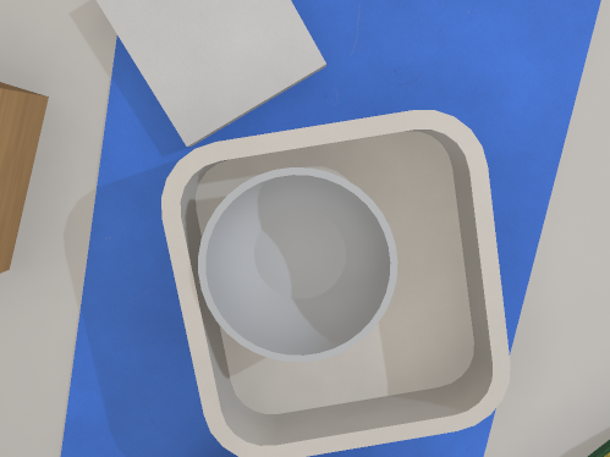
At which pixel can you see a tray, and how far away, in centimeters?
[424, 324], 26.8 centimeters

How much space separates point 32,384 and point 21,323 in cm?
3.0

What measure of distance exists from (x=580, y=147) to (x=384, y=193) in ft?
0.305

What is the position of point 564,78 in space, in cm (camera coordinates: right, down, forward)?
(11.6, -6.7, 25.4)

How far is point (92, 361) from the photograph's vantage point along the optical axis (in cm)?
27.7

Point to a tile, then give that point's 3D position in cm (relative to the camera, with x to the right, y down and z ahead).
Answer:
(212, 34), at (-3.9, -8.1, 24.6)

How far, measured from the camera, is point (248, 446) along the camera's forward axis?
0.247 m

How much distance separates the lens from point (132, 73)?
0.258 meters

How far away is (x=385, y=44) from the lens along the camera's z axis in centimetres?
25.4

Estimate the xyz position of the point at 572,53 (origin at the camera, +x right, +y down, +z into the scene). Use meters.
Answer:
(0.119, -0.078, 0.252)

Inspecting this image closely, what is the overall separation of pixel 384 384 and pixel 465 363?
40mm

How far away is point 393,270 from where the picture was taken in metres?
0.232

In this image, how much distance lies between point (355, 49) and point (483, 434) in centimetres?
19.4

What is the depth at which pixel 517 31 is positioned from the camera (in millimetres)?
252

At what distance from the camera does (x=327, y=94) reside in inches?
10.12

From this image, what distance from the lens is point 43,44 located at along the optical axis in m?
0.257

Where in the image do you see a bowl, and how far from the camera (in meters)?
[297,264], 0.261 meters
